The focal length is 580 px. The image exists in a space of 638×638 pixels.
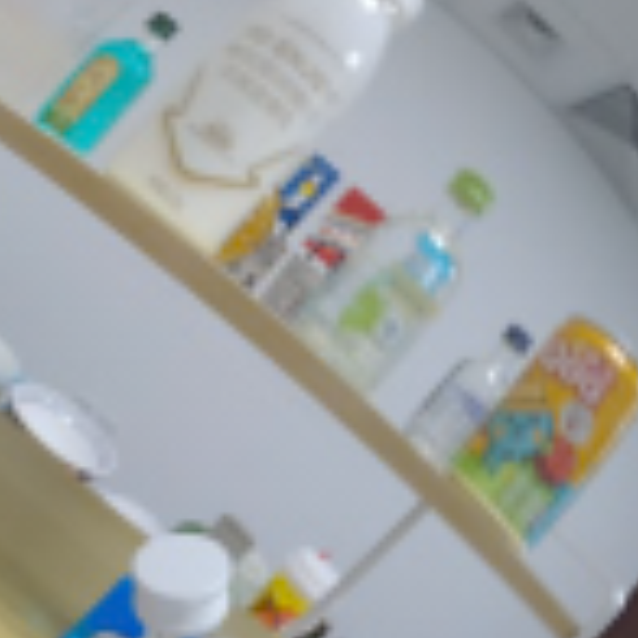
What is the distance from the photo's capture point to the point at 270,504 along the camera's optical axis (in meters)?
2.084

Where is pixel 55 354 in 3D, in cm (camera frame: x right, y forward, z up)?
(-95.3, 191.7, -11.5)

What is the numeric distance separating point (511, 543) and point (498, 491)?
23 mm

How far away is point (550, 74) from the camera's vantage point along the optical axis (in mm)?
1993

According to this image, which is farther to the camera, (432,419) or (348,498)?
(348,498)

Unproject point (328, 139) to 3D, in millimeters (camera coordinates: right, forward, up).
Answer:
(63, 2036, 659)

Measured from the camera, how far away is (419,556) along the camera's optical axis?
2.206 m

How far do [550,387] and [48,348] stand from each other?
2004 millimetres

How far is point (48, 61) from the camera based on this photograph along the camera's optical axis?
193 millimetres

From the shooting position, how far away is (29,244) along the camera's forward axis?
1875 millimetres

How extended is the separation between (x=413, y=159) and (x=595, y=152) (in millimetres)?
892

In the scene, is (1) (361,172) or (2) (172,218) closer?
(2) (172,218)

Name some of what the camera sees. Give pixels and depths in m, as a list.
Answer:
- teal bottle [100, 87]: 0.280 m
- yellow bag [550, 426]: 0.212 m
- big white bottle [289, 55]: 0.183 m
- wall shelf [172, 270]: 0.167 m

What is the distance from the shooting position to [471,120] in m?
2.131

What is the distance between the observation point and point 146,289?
77.02 inches

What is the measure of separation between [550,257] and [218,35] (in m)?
1.537

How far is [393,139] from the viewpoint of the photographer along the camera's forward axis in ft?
6.818
